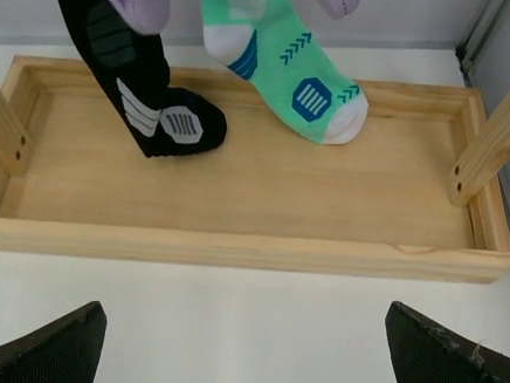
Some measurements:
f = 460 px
Only counting the approach direction, the wooden rack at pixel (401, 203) is forward of the fingertip plane by 306 millimeters.
For the fingers to line up with the wooden rack, the hand should shift 177 millimeters to the right.
In the gripper's forward direction, the gap from the tips to the mint-green sock at pixel (256, 34) measures 400 millimeters.
The gap from the gripper tips to the black sock at pixel (170, 121) is around 408 millimeters.
The side-to-side move that centers the gripper on the mint-green sock at pixel (256, 34) is 7 millimeters to the right.
